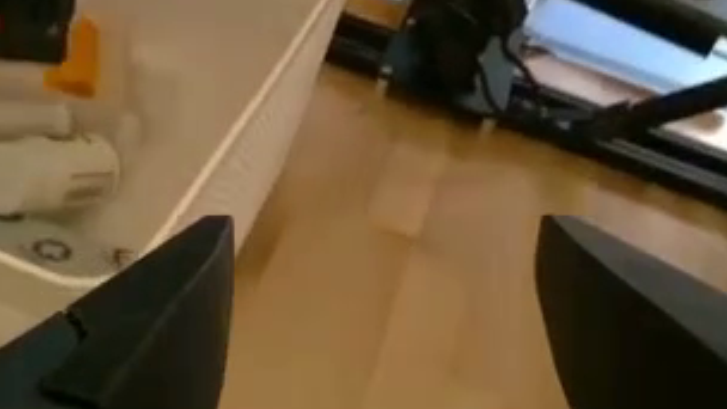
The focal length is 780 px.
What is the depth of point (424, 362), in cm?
51.7
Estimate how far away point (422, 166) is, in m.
0.683
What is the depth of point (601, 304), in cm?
8.6
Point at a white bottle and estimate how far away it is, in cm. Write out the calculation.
Location: (39, 173)
Opposite edges: (41, 137), (47, 211)
Size in the image = sqrt((47 - 41)**2 + (211 - 137)**2) = 74 px
Physical size ~ 5.0 cm
Distance = focal length * physical size / size in the image = 780 * 5.0 / 74 = 52.7 cm
